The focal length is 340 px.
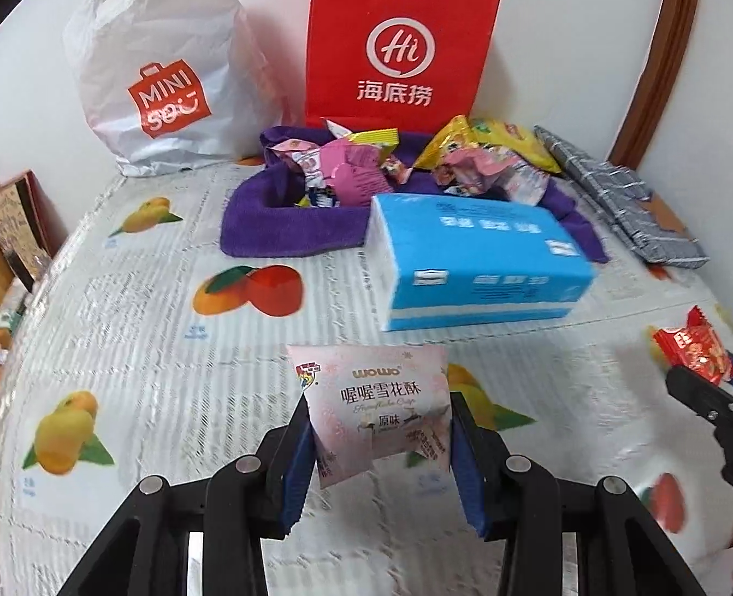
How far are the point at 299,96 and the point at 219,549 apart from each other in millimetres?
542

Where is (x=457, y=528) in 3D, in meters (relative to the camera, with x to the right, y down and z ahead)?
(0.043, 0.111, 0.130)

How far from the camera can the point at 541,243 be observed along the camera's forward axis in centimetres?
21.0

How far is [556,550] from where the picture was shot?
0.136 feet

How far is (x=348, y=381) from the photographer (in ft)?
0.330

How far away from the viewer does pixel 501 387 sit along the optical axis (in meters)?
0.196

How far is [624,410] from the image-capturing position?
18.2cm

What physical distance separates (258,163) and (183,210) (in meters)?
0.123

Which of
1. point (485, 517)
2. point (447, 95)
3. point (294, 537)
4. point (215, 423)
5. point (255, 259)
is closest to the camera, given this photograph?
point (485, 517)

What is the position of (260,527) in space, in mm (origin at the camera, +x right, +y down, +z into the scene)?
(-24, 51, 60)

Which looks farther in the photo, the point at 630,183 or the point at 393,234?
the point at 630,183

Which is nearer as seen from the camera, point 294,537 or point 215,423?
point 294,537

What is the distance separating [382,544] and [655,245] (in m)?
0.470

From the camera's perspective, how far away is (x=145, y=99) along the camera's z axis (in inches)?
11.11

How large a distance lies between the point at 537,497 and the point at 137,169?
1.631 ft

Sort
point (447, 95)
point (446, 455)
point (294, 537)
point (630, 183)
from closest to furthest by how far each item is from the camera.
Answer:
point (446, 455) < point (294, 537) < point (447, 95) < point (630, 183)

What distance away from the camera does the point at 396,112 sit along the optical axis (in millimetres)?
394

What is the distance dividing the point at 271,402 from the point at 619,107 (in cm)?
83.0

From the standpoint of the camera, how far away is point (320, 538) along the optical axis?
0.125 metres

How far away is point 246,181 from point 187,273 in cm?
9.2

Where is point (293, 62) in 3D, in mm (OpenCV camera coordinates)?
(-112, -352, 402)

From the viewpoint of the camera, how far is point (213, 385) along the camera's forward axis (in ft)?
0.588

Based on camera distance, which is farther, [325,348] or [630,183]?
[630,183]
